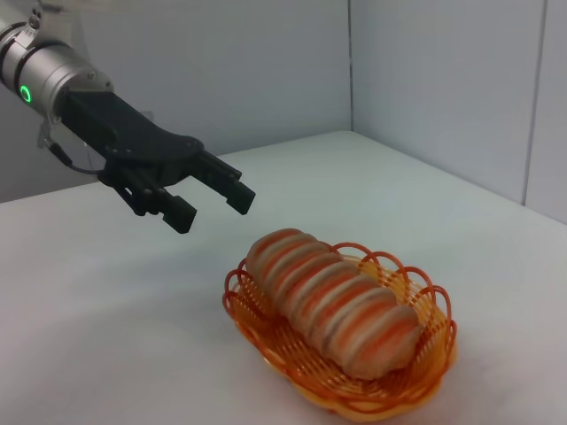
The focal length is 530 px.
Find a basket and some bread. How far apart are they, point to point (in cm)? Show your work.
Basket: pixel (381, 398), depth ≈ 29.4 cm
Bread: pixel (349, 318), depth ≈ 33.9 cm
Gap across the image ≈ 3.7 cm
Depth gap = 33.9 - 29.4 = 4.5 cm
Total distance = √(gap across the image² + depth gap²) = √(3.7² + 4.5²) = 5.8 cm
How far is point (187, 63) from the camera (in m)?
0.778
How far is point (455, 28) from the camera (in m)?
0.619
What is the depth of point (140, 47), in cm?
74.8
